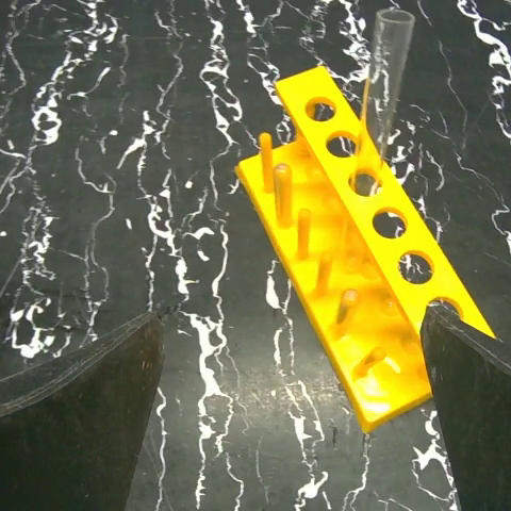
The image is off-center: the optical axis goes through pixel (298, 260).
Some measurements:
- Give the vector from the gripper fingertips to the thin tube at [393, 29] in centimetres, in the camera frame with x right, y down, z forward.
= (5.4, -13.1, 7.6)
